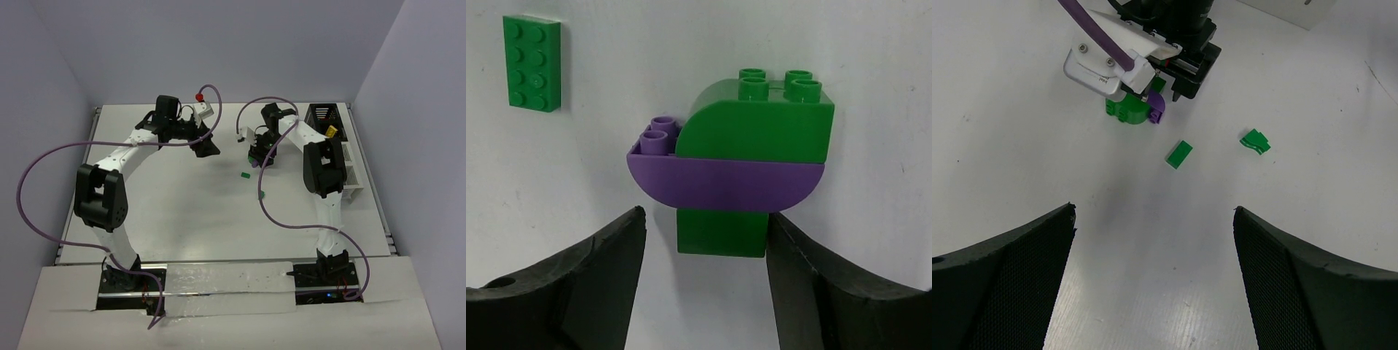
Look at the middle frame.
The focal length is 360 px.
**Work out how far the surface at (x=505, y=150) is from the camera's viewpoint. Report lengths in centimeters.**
About 15.5 cm

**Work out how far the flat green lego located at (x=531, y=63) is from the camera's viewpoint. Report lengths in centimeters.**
About 12.8 cm

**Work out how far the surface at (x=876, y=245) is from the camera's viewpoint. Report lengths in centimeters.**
About 15.8 cm

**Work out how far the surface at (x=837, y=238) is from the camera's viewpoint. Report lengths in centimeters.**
About 15.8 cm

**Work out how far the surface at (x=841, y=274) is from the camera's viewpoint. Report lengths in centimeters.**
About 7.9 cm

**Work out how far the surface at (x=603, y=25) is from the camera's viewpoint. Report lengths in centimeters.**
About 12.8 cm

